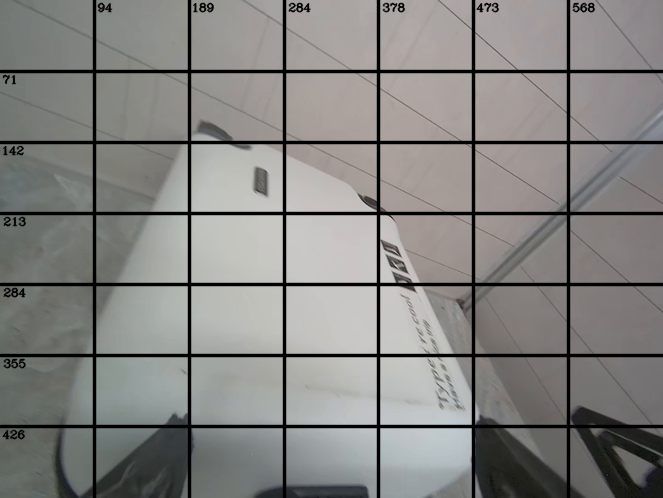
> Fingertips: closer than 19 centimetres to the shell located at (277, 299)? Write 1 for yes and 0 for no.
1
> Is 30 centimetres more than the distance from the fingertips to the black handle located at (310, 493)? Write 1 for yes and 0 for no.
1
